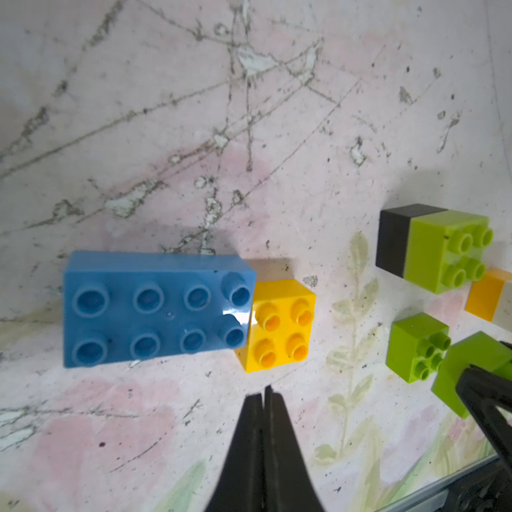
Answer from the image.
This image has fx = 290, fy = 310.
**Question:** Going by the photo, to move the small yellow square plastic brick located at x=283, y=299 to where the long blue studded plastic brick located at x=147, y=306 is, would you go right or left?
(a) left
(b) right
**Answer:** a

**Question:** Determine if the small yellow square plastic brick located at x=283, y=299 sits right or left of the green brick located at x=420, y=340 in the picture.
(a) right
(b) left
**Answer:** b

**Question:** Would a robot that picked up the long blue studded plastic brick located at x=147, y=306 and carried it to the green brick located at x=420, y=340 need to move it farther from the camera or closer to the camera?
(a) closer
(b) farther
**Answer:** b

